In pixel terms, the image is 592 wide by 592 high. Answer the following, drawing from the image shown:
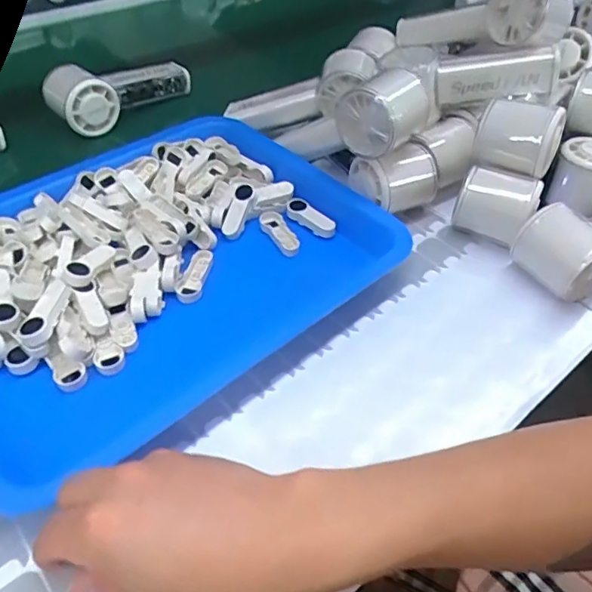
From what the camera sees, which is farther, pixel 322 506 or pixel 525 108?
pixel 525 108

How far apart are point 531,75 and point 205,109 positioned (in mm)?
358

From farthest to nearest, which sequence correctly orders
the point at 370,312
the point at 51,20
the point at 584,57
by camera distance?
the point at 51,20 > the point at 584,57 > the point at 370,312

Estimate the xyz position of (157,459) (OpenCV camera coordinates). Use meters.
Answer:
(-0.062, 0.074, 0.243)

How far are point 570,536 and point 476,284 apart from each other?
0.219 metres

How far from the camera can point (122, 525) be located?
218 mm

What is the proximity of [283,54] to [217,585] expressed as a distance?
0.528m

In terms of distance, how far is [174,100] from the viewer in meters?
0.633

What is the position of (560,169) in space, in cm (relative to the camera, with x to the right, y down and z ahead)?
(23.5, -11.2, 47.9)

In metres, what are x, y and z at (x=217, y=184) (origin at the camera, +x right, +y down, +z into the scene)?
(-0.070, -0.100, 0.486)

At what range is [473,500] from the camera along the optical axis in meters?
0.237

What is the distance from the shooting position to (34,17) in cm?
87.0

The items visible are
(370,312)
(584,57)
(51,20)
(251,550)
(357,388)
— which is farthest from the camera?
(51,20)

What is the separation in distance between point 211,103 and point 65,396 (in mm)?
418

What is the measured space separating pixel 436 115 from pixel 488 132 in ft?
0.196

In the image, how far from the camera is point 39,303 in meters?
0.358

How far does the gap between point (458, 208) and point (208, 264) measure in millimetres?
216

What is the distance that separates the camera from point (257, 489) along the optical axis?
243 millimetres

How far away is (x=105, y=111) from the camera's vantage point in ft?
1.814

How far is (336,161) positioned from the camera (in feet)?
1.686

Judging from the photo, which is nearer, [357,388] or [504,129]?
[357,388]

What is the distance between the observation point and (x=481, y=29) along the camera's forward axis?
47.2 cm

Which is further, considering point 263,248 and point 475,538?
point 263,248
